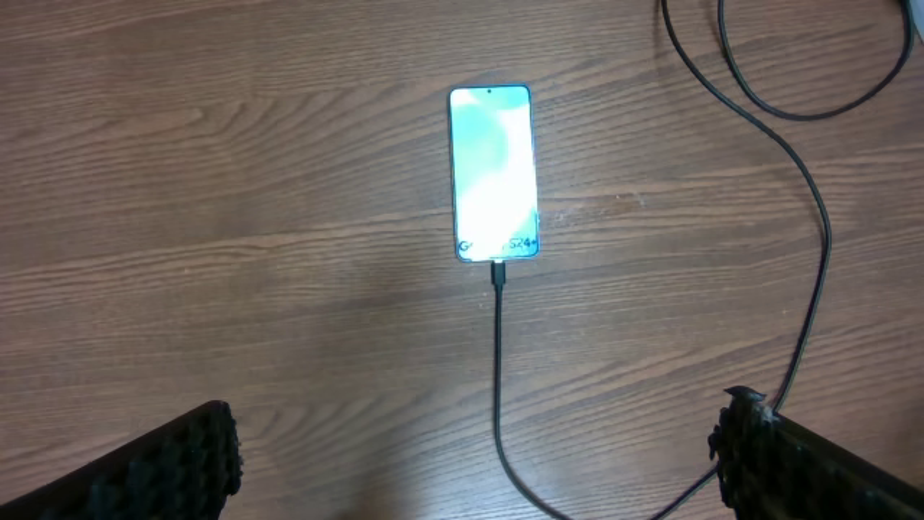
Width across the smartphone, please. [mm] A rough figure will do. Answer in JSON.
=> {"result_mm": 76}
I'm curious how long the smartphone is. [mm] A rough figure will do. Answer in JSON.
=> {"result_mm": 159}
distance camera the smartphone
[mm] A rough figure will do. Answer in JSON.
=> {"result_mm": 426}
